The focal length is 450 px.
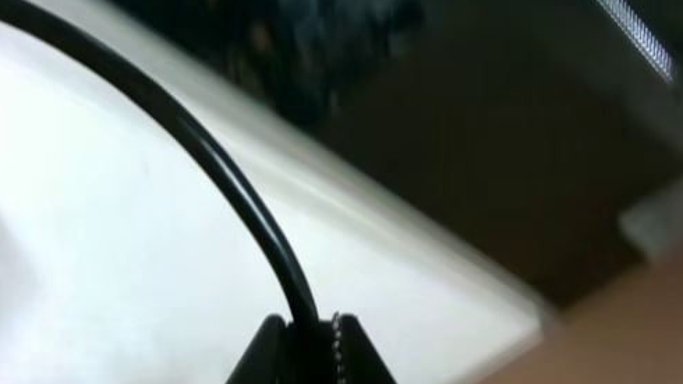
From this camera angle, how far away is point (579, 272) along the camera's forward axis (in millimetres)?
876

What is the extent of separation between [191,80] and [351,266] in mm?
255

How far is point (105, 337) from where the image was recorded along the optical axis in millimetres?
377

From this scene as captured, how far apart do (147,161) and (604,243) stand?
80.6cm

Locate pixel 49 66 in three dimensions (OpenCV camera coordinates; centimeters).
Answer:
(-13.8, -5.9, 20.3)

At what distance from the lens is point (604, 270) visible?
0.88 metres

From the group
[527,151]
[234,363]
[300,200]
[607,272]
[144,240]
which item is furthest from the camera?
[607,272]

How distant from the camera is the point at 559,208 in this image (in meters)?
0.80

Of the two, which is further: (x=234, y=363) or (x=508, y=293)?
(x=508, y=293)

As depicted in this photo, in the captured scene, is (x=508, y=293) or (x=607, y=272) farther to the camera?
(x=607, y=272)

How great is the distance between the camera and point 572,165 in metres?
0.80

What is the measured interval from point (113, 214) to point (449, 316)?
1.730ft

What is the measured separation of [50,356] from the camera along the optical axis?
1.200 feet

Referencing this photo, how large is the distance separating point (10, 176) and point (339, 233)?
0.25m

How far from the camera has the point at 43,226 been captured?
26.6 cm

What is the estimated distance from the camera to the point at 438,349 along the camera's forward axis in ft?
2.56

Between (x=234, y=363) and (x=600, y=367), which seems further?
(x=600, y=367)

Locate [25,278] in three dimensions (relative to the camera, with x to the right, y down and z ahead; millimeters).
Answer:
(-212, 58, 291)

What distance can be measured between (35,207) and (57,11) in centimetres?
11.7

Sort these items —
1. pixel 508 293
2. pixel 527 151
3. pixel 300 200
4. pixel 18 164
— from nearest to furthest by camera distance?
pixel 18 164, pixel 300 200, pixel 508 293, pixel 527 151

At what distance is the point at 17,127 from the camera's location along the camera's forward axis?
21.6 cm

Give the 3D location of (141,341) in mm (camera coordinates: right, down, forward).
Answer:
(-182, 135, 403)

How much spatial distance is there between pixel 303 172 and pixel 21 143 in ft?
0.60
